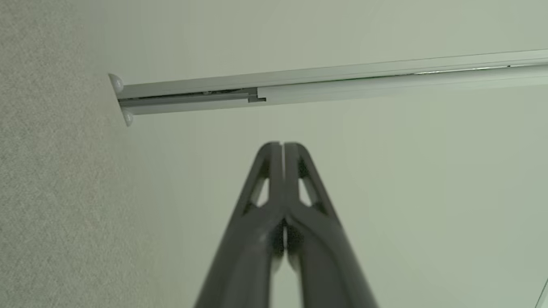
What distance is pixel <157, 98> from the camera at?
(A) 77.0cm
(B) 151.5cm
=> A
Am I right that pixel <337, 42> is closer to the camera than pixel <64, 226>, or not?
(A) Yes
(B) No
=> B
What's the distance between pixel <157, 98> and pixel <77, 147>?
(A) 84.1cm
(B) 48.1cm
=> B
